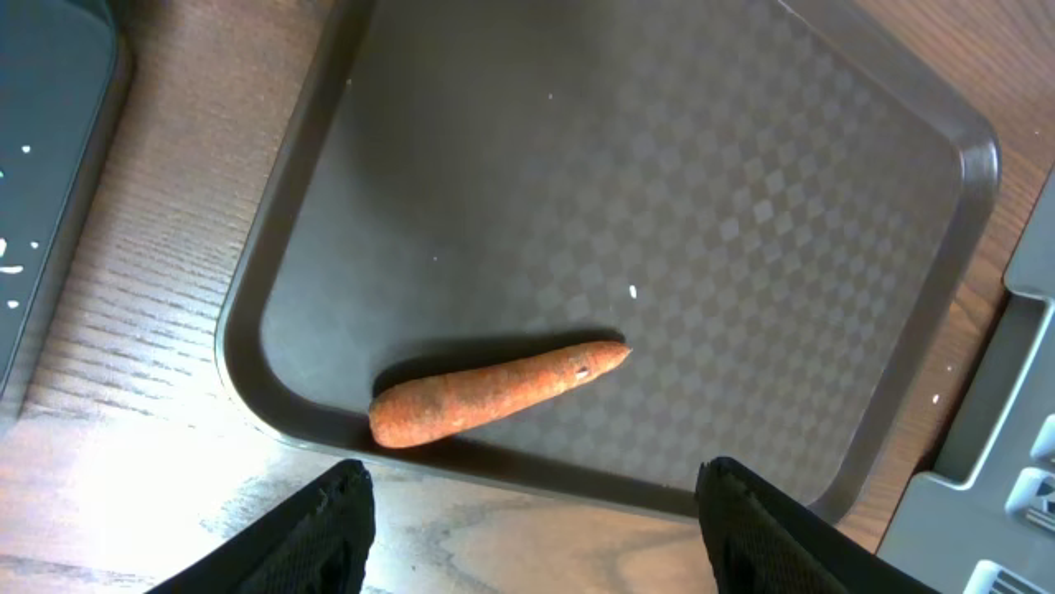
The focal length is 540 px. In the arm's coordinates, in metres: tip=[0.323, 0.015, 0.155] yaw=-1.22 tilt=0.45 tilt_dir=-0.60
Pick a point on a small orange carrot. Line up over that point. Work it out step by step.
Small orange carrot: at (434, 406)
Where the gripper would land: (399, 304)
Error right in the picture ≈ 0.010 m
Error up in the picture ≈ -0.040 m
Picture right, in the arm's axes = (cos(yaw), sin(yaw)) = (cos(-1.22), sin(-1.22)) = (0.344, -0.939)
Picture up, in the arm's axes = (-sin(yaw), cos(yaw)) = (0.939, 0.344)
Move = error right · picture right + error up · picture up = 0.010 · (0.344, -0.939) + (-0.040) · (0.939, 0.344) = (-0.034, -0.023) m
Target = tip + move = (0.323, 0.015) + (-0.034, -0.023) = (0.289, -0.008) m
Length of the move = √((-0.034)² + (-0.023)²) = 0.041 m
Already lined up (within 0.02 m)? 0.041 ≥ 0.02, so no
